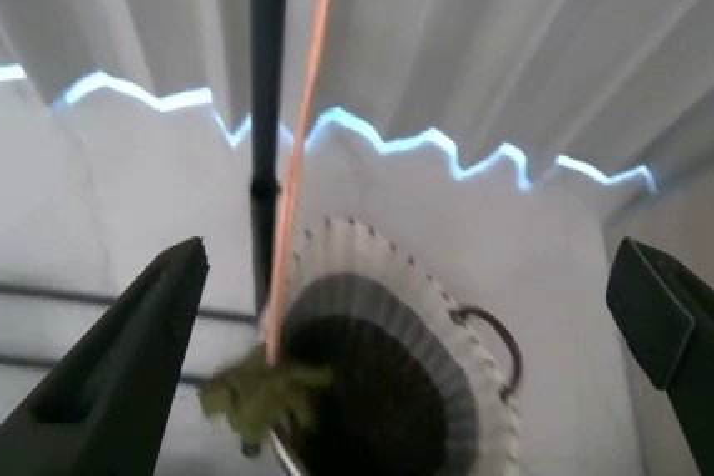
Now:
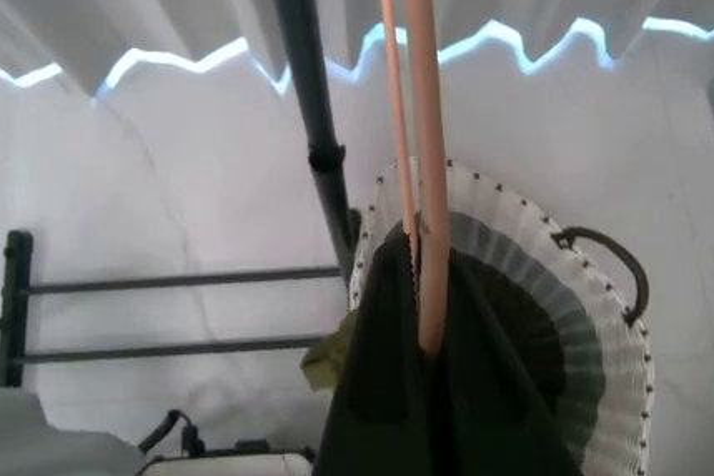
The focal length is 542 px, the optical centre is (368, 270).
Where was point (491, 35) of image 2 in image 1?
[431, 140]
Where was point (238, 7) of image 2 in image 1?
[210, 58]
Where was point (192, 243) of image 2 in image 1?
[111, 266]
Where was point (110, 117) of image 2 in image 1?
[59, 130]
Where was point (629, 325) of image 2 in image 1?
[503, 401]
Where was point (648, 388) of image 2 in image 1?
[511, 460]
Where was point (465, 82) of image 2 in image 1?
[402, 174]
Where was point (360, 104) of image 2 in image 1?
[304, 171]
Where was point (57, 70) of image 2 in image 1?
[20, 75]
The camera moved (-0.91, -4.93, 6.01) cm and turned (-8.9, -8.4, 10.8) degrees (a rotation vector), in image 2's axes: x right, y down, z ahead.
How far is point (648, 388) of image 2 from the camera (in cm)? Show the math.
In image 1: (511, 460)
Lens distortion: small
Corrected for the turn = (511, 460) rotated by (8.9, 8.4, -10.8) degrees = (619, 340)
Parallax in y = 340 - 388 = -48 px
Pixels from centre = 340 - 270 = 70 px
Depth = (focal length × move down - pixels from centre × move ahead) / parallax = (542 × (-4.93) - 70 × 6.01) / (-48) = (-2672.06 - 420.7) / (-48) = -3092.76 / (-48) = 64.4 cm
